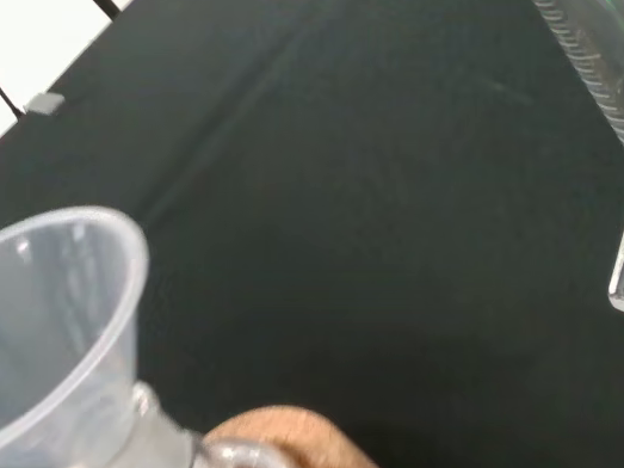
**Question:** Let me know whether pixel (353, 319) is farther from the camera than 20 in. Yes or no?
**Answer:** No

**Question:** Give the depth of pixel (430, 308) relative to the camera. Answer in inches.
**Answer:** Roughly 10.4 in

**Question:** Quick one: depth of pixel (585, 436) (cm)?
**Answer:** Roughly 20.8 cm

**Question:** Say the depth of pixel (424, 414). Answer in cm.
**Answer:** Roughly 23.8 cm

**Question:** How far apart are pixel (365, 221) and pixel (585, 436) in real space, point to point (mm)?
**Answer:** Roughly 135 mm

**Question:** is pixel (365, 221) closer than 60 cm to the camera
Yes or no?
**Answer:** Yes

